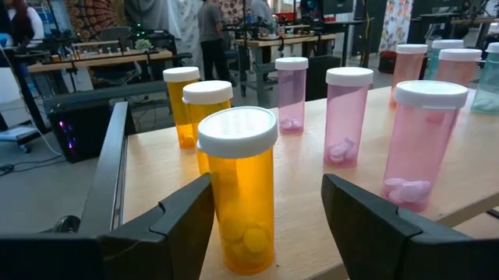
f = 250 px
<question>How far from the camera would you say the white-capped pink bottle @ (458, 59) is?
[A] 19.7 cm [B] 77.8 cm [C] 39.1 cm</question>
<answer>A</answer>
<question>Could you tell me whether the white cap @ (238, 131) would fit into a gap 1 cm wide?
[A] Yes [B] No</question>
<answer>B</answer>
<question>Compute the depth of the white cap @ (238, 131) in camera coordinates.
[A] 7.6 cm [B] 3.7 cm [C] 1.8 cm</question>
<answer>A</answer>
